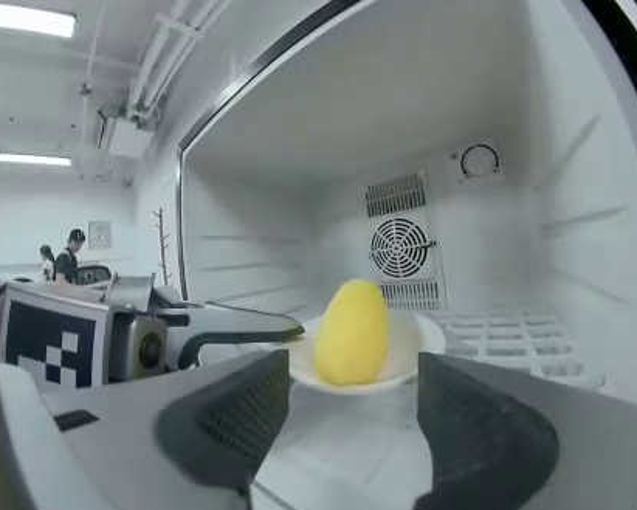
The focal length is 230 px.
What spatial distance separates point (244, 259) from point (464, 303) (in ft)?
0.979

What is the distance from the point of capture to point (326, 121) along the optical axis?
0.224m

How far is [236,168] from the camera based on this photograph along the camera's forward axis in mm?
309

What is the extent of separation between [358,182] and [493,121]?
20.3cm

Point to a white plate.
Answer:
(403, 371)

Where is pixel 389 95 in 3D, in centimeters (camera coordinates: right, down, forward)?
(6.2, -14.6, 18.0)

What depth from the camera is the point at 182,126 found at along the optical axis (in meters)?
2.069

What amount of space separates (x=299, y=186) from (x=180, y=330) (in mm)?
313

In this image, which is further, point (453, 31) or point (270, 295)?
point (270, 295)

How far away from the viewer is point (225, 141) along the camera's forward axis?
0.248m

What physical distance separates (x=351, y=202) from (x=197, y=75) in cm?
256.7

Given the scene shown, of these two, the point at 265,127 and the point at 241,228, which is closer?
the point at 265,127

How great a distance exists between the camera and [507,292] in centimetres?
22.2

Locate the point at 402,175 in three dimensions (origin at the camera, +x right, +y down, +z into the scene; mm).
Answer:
(114, -109, 298)

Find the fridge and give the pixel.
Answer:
[574, 197]

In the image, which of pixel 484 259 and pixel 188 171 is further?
pixel 188 171

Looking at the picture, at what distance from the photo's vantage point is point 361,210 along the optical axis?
345mm

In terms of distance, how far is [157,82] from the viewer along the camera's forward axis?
1645 millimetres

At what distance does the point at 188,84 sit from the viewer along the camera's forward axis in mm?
1979
